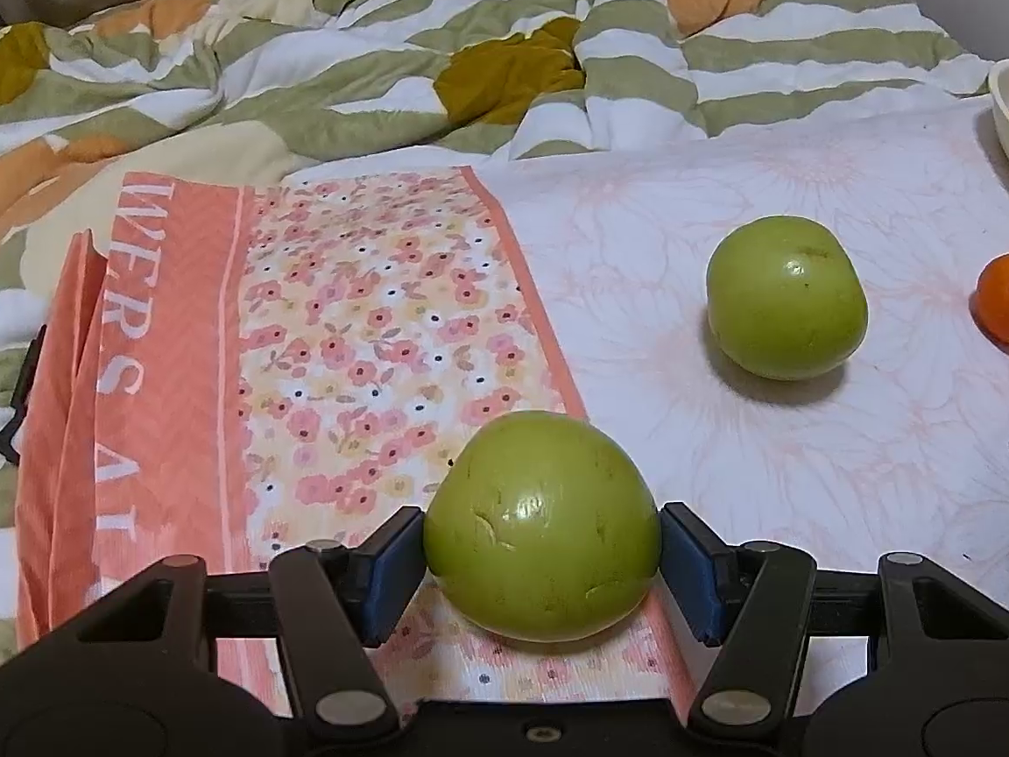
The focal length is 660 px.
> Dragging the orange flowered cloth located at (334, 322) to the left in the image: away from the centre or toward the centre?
Away from the centre
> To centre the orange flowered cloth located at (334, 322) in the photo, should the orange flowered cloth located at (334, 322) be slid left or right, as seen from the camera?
Right
